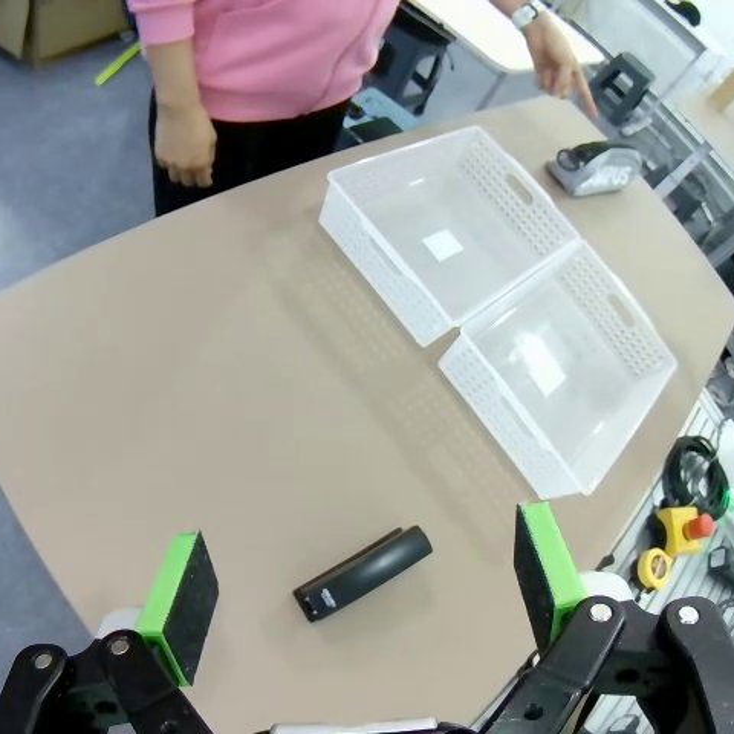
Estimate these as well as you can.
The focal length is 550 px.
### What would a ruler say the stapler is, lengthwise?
Approximately 12.2 centimeters

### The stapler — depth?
Approximately 43.5 centimeters

